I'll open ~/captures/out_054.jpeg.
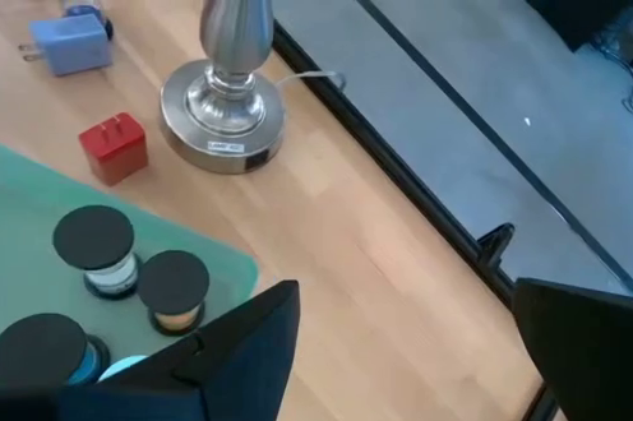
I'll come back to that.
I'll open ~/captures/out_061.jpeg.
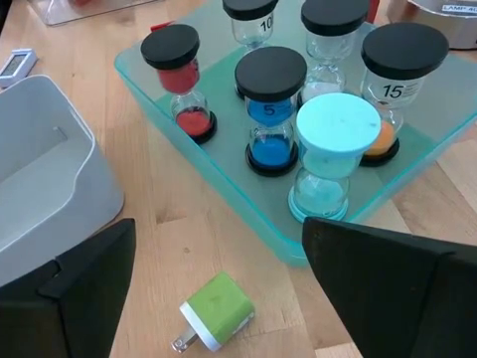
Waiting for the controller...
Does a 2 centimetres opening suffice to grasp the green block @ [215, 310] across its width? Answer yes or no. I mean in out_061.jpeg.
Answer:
no
